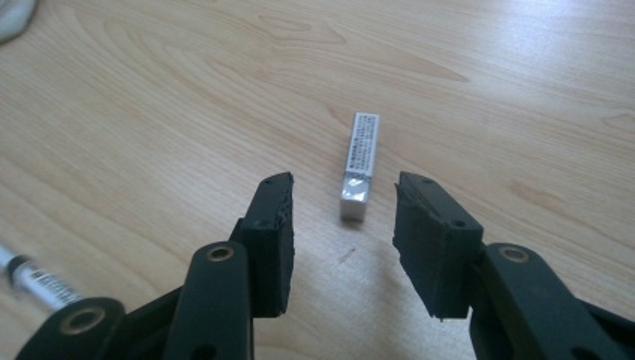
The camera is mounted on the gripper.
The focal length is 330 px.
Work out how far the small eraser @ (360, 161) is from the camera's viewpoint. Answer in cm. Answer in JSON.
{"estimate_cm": 13.0}
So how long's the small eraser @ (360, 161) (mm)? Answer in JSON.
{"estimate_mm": 46}
